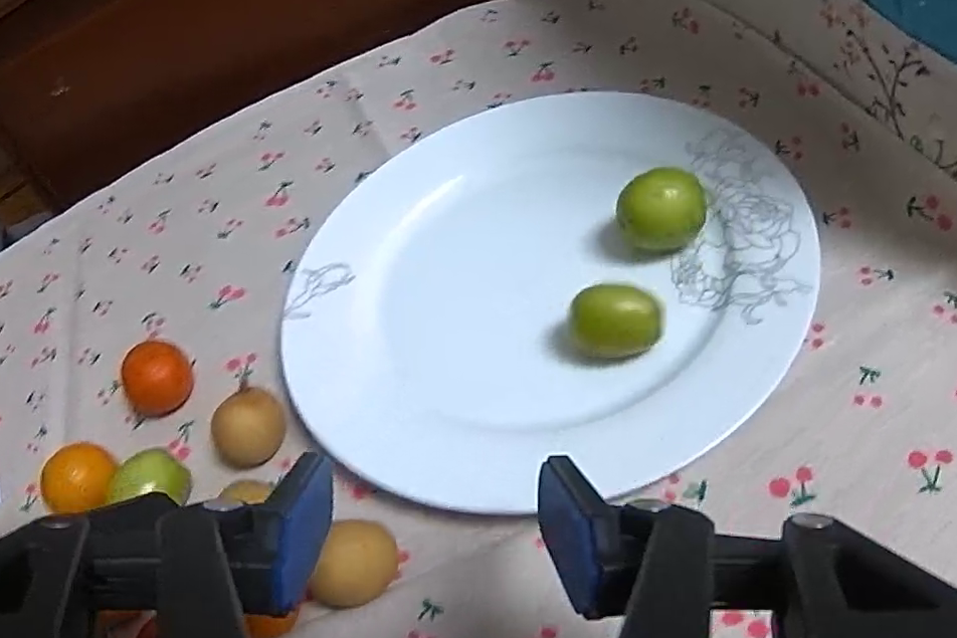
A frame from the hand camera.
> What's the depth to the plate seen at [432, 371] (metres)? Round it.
0.27 m
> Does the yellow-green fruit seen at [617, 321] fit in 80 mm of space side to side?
yes
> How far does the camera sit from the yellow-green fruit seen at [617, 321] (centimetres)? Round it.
24 cm
